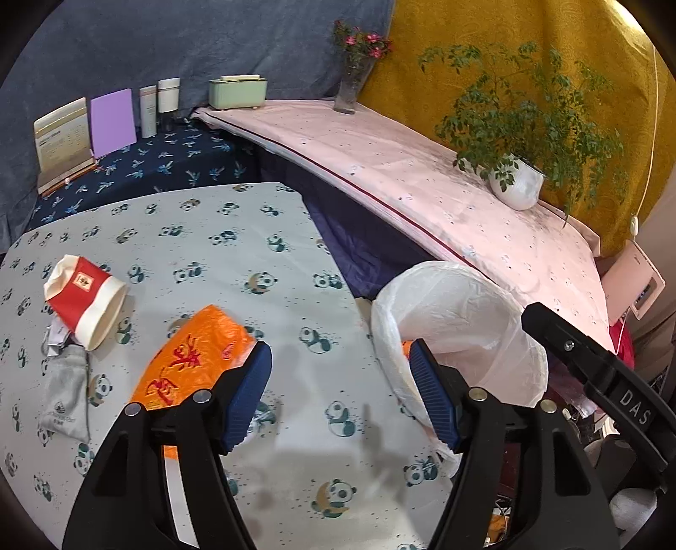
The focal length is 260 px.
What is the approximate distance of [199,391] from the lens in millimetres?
72

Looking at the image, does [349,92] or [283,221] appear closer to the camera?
[283,221]

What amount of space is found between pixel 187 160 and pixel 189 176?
0.154 ft

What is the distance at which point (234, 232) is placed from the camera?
32.6 cm

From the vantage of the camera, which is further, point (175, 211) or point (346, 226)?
point (346, 226)

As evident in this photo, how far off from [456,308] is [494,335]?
0.080 metres

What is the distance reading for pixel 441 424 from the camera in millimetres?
71

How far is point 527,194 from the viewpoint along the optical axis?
534mm

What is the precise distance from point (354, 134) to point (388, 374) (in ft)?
2.233

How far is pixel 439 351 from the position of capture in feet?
1.437

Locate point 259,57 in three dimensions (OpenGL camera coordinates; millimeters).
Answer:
(-305, 833, -704)

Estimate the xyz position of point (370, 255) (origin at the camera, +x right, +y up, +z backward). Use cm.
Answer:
(8.4, 5.1, -68.3)

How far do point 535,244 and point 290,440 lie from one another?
605mm

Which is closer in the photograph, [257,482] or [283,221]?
[257,482]

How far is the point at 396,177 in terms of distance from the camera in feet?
1.608

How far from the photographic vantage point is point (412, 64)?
2.474 feet

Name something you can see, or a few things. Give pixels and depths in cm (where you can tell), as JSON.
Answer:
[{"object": "grey pouch", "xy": [66, 391]}, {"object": "panda-print cloth", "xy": [262, 237], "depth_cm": 33.1}, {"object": "panda-print worktop", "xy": [237, 258], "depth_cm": 29.5}, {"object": "red-and-white paper cup", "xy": [85, 301]}, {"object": "glossy orange bag", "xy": [190, 360], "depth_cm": 17.3}]

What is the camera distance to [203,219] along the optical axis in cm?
33.0
